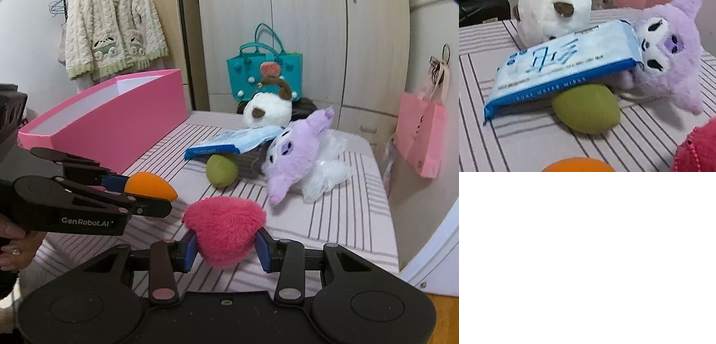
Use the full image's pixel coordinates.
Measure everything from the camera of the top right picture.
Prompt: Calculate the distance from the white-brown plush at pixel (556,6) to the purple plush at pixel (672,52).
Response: approx. 11.3 centimeters

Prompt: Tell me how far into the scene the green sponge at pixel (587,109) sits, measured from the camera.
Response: approx. 22.5 centimeters

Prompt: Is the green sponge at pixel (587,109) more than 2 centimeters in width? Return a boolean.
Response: true

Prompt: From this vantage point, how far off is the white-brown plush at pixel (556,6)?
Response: approx. 27.2 centimeters

